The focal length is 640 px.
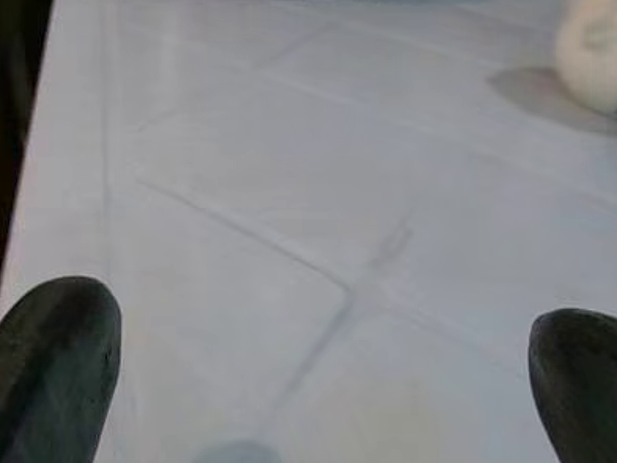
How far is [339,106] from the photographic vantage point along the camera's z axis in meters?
0.297

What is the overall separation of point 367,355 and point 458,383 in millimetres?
24

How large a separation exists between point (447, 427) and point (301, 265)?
0.220ft

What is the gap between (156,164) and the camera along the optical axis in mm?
234

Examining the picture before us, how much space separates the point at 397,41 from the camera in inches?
15.14

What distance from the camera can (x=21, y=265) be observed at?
0.587 ft

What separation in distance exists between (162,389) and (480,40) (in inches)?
13.03

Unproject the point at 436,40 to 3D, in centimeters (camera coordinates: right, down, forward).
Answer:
(7.7, -11.4, 39.5)

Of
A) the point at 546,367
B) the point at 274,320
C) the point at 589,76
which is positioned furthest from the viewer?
the point at 589,76

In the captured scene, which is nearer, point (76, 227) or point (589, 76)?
point (76, 227)

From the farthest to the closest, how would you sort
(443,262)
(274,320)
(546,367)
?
(443,262) > (274,320) > (546,367)

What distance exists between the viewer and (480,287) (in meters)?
0.194

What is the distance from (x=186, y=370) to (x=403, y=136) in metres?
0.162

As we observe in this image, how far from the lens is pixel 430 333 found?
0.174 meters

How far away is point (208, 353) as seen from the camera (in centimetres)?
15.7

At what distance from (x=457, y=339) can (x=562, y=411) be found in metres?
0.083

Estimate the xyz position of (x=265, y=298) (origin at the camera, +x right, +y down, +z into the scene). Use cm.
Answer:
(-1.2, 1.9, 17.8)

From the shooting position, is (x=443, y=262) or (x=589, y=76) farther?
(x=589, y=76)

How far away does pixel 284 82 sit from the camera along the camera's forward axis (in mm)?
315

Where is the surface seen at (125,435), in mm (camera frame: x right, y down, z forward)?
(-39, 44, 134)

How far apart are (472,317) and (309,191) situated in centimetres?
7.7

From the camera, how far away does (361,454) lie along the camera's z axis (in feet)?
0.452
